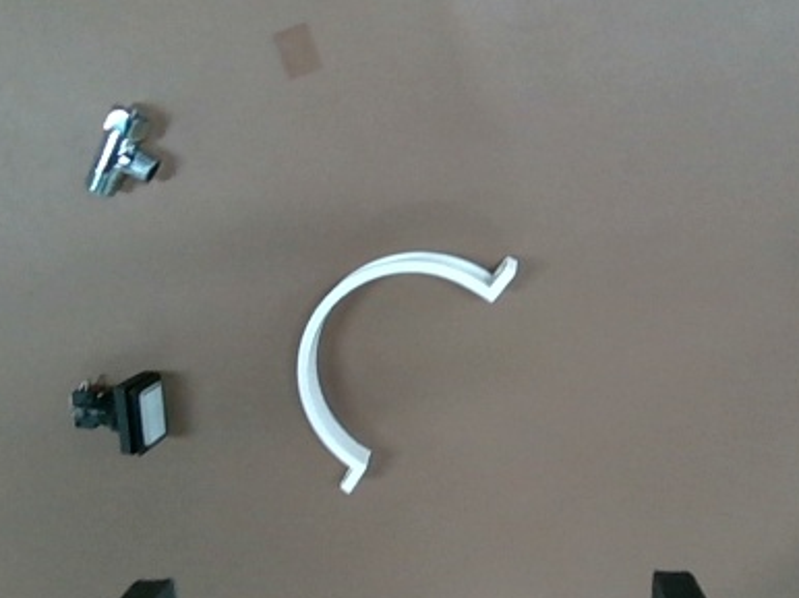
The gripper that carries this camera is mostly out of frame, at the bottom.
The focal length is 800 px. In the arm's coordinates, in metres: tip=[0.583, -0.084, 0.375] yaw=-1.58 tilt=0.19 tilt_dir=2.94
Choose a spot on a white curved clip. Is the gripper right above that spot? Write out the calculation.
White curved clip: pixel (456, 270)
Going straight down, the gripper lands at: (474, 228)
Offset right in the picture ≈ -0.012 m
Offset up in the picture ≈ -0.022 m
Picture right, in the arm's axes = (cos(yaw), sin(yaw)) = (cos(-1.58), sin(-1.58)) = (-0.009, -1.000)
Picture up, in the arm's axes = (-sin(yaw), cos(yaw)) = (1.000, -0.009)
Move = offset right × picture right + offset up × picture up = -0.012 × (-0.009, -1.000) + (-0.022) × (1.000, -0.009) = (-0.022, 0.012) m
New position = tip + move = (0.583, -0.084) + (-0.022, 0.012) = (0.561, -0.072) m
Distance to move = √((-0.022)² + 0.012²) = 0.025 m
Lined up (within 0.02 m)? 0.025 ≥ 0.02, so no
